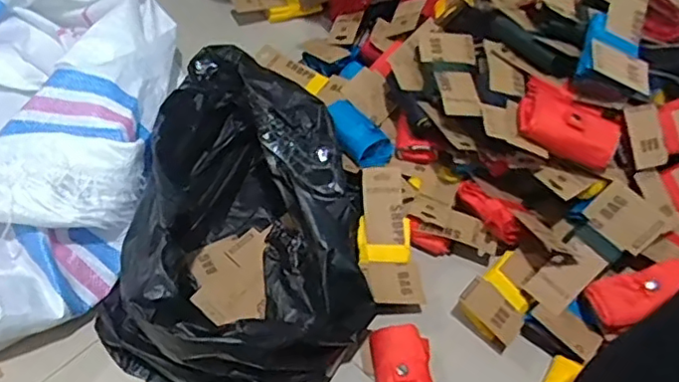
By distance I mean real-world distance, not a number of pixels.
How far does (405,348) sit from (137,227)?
304 mm

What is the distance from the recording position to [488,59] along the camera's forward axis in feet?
2.56

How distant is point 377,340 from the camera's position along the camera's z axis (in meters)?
0.67

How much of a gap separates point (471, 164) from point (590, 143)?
0.13m

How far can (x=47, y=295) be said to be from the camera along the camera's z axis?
23.15 inches

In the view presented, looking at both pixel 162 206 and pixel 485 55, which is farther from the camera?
pixel 485 55

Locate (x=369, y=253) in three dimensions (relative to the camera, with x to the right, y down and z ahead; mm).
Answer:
(31, 71, 701)

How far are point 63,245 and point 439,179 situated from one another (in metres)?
0.47

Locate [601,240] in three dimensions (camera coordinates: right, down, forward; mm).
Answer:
(283, 55, 716)

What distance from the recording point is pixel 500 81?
2.481 ft

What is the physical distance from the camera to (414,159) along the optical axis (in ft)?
2.65

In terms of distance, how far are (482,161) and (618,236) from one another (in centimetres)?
16.4

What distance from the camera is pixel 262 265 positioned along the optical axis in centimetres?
70.6

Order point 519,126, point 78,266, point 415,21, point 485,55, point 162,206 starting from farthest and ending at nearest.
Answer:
point 415,21
point 485,55
point 519,126
point 78,266
point 162,206

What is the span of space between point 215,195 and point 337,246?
19.9 cm

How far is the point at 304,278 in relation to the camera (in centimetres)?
68.9

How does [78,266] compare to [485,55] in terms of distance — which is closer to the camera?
[78,266]

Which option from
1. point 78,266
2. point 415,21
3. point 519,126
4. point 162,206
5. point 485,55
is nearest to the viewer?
point 162,206

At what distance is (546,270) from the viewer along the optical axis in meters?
0.71

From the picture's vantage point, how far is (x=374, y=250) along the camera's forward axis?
0.70m

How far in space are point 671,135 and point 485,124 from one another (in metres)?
0.21

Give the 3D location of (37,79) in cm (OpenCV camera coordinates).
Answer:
(-41.8, -15.5, 79.7)

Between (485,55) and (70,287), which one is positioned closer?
(70,287)
